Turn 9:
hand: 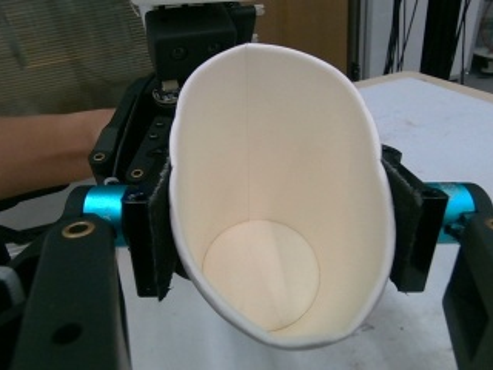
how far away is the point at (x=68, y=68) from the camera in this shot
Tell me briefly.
1.97 meters.
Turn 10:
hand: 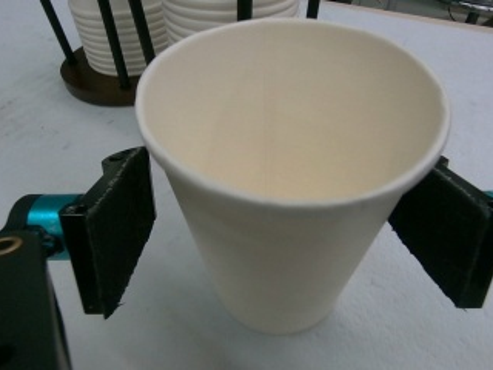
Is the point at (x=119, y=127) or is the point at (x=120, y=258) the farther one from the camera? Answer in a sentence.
The point at (x=119, y=127) is further.
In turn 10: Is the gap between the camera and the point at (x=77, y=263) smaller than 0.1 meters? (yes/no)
Yes.
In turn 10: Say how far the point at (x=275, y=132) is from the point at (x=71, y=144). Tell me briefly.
About 0.15 meters apart.
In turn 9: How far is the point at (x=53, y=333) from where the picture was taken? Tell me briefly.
Somewhere near 0.05 meters.
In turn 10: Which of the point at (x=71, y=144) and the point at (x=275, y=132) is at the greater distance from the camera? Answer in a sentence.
The more distant is the point at (x=71, y=144).
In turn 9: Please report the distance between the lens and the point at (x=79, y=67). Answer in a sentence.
It's 1.99 meters away.
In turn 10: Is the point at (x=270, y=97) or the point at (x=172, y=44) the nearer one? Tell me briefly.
the point at (x=270, y=97)
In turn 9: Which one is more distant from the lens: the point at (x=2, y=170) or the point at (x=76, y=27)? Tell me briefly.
Looks like the point at (x=76, y=27).
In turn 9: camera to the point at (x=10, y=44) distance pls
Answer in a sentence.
It's 1.83 meters away.
